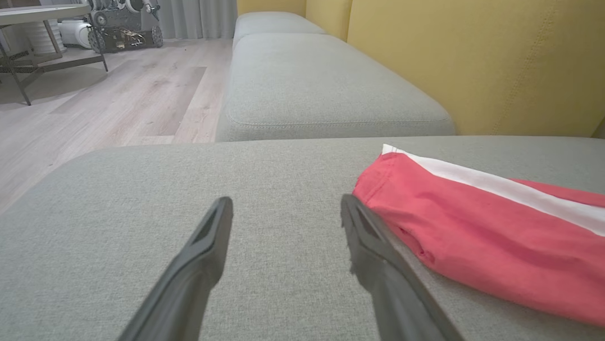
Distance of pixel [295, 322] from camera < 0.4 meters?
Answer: Yes
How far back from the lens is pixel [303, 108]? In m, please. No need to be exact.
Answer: Pixel [303, 108] is at a depth of 0.61 meters.
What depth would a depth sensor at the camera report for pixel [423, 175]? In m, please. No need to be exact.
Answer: Along the camera's viewing axis, pixel [423, 175] is 0.30 meters out.
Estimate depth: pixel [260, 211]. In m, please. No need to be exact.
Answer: The distance between the lens and pixel [260, 211] is 0.28 meters.
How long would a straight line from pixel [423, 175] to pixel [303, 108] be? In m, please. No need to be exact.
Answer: The straight-line distance between pixel [423, 175] and pixel [303, 108] is 0.36 meters.
